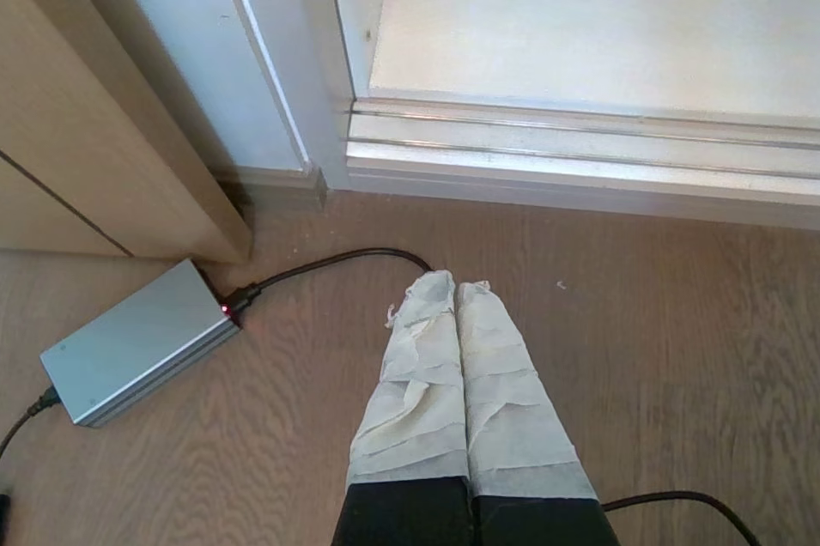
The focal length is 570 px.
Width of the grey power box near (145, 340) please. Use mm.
109 mm or so.
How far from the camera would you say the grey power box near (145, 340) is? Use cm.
Roughly 66.8 cm.
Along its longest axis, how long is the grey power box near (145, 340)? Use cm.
Roughly 21.0 cm at its longest.
